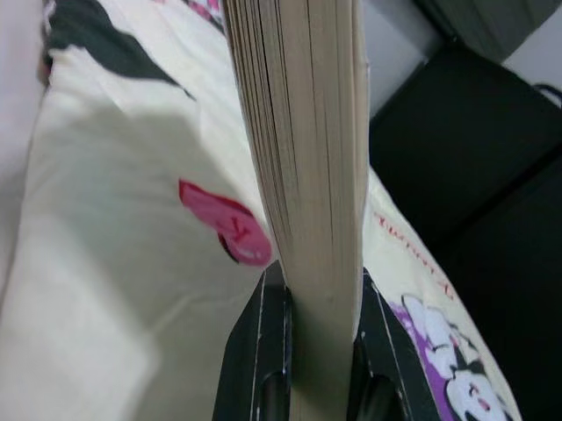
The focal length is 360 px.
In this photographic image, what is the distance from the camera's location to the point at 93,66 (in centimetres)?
29.9

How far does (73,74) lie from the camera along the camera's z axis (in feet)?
0.925

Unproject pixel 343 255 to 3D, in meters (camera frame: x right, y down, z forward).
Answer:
(0.012, 0.009, 0.069)

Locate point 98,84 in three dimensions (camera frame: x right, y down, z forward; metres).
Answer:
(-0.150, -0.101, 0.288)

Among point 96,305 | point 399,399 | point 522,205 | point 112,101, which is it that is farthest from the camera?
point 522,205

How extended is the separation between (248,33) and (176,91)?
0.283 m

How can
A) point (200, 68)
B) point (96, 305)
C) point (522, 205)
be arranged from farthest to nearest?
point (522, 205), point (200, 68), point (96, 305)

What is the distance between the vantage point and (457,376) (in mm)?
291

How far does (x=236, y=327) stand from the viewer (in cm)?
7.3

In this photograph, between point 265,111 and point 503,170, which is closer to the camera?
point 265,111

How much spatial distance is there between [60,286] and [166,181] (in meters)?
0.104

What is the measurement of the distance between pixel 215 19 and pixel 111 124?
472 mm

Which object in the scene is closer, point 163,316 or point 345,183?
point 345,183

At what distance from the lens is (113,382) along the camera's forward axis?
0.141 meters

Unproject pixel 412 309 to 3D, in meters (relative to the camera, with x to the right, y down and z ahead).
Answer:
(0.118, 0.092, 0.326)

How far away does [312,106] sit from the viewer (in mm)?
66

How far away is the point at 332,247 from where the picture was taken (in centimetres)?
7.0

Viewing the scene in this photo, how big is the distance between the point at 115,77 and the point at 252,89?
0.921ft

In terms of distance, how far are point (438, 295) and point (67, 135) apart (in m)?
0.389

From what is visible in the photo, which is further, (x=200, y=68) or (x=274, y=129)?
(x=200, y=68)

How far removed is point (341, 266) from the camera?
0.070 metres

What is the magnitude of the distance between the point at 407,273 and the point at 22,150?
355 mm

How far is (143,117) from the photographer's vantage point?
11.13 inches
